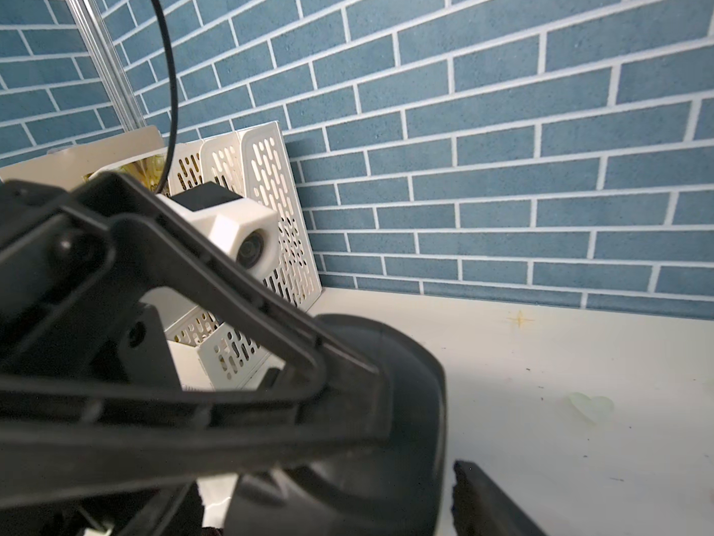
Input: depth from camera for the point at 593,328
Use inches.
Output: 17.3
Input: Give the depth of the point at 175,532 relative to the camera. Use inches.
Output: 2.8
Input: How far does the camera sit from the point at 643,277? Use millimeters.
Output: 452
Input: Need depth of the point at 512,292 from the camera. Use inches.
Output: 20.8
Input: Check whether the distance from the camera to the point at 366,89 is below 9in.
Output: no
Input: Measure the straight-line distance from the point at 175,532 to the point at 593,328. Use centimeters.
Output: 48.6
